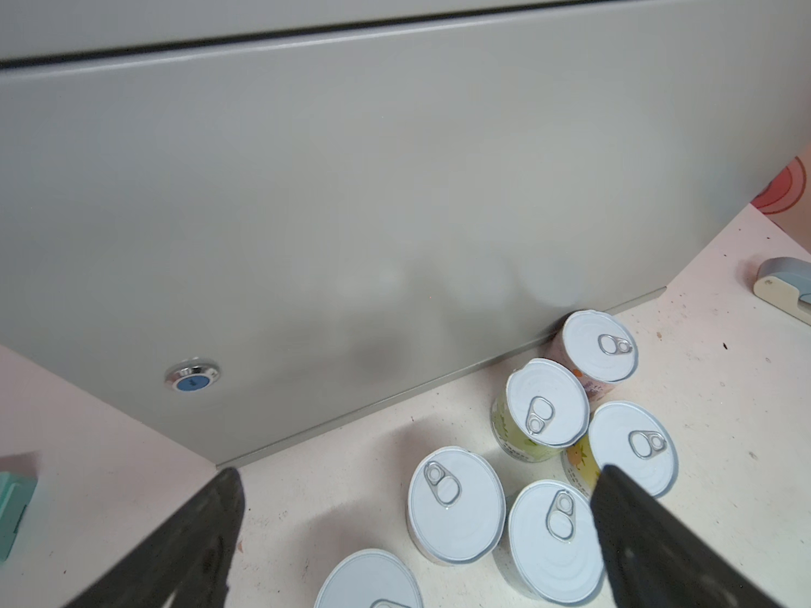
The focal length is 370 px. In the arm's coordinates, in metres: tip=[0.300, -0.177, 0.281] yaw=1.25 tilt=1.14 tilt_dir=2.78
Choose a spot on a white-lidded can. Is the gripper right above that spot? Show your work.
White-lidded can: at (372, 583)
Going straight down, the gripper lands at: (391, 556)
Error right in the picture ≈ -0.012 m
Error up in the picture ≈ -0.014 m
Picture right, in the arm's axes = (cos(yaw), sin(yaw)) = (cos(1.25), sin(1.25)) = (0.315, 0.949)
Picture up, in the arm's axes = (-sin(yaw), cos(yaw)) = (-0.949, 0.315)
Move = error right × picture right + error up × picture up = -0.012 × (0.315, 0.949) + (-0.014) × (-0.949, 0.315) = (0.010, -0.016) m
Goal = tip + move = (0.300, -0.177) + (0.010, -0.016) = (0.310, -0.193) m
Length of the move = √(0.010² + (-0.016)²) = 0.019 m
Lined up (within 0.02 m)? 0.019 < 0.02, so yes
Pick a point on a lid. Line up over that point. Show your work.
Lid: at (455, 500)
Going straight down, the gripper lands at: (391, 556)
Error right in the picture ≈ 0.048 m
Error up in the picture ≈ 0.033 m
Picture right, in the arm's axes = (cos(yaw), sin(yaw)) = (cos(1.25), sin(1.25)) = (0.315, 0.949)
Picture up, in the arm's axes = (-sin(yaw), cos(yaw)) = (-0.949, 0.315)
Move = error right × picture right + error up × picture up = 0.048 × (0.315, 0.949) + 0.033 × (-0.949, 0.315) = (-0.016, 0.056) m
Goal = tip + move = (0.300, -0.177) + (-0.016, 0.056) = (0.284, -0.121) m
Length of the move = √((-0.016)² + 0.056²) = 0.058 m
Lined up before the move (within 0.02 m)? 0.058 ≥ 0.02, so no
